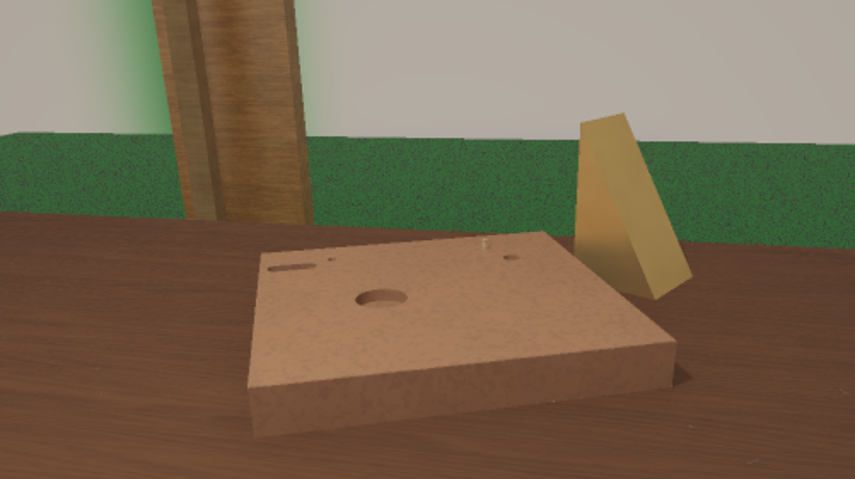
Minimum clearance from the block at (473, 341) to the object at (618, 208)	0.9 centimetres
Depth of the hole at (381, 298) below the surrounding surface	0.8 centimetres
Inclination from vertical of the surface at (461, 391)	0 deg
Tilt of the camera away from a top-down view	73 deg
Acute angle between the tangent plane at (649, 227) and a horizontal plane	60 deg
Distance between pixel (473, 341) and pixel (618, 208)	18.0 centimetres
